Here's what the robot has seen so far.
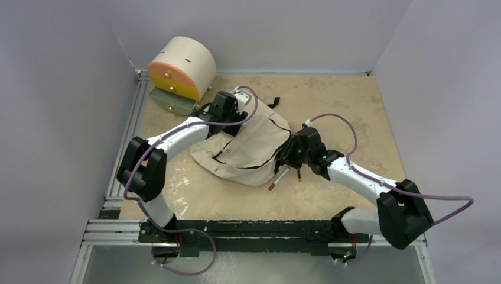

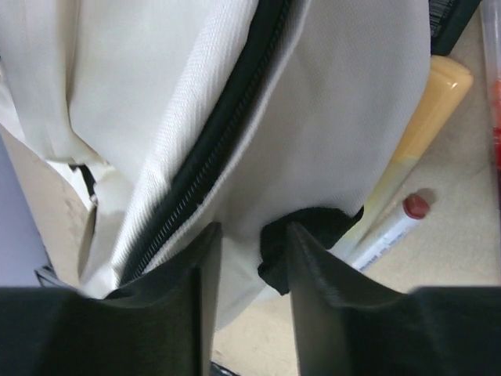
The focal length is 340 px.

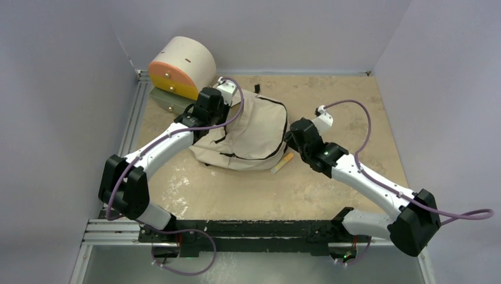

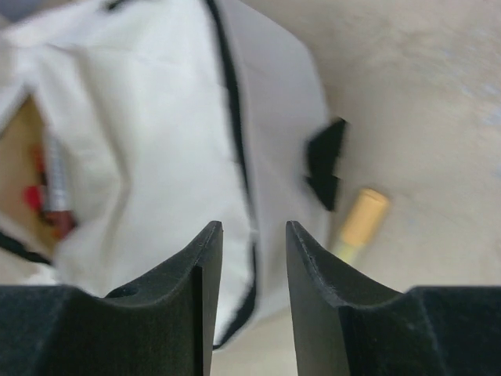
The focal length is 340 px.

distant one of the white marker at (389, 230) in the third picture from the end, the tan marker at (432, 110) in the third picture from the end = white marker
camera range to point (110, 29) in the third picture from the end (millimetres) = 179
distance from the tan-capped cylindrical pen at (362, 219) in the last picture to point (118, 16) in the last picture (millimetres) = 251
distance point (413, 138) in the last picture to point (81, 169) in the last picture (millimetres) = 287
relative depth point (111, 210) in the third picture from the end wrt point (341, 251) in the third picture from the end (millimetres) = 73
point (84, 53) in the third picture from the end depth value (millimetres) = 194
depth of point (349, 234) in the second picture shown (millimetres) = 193
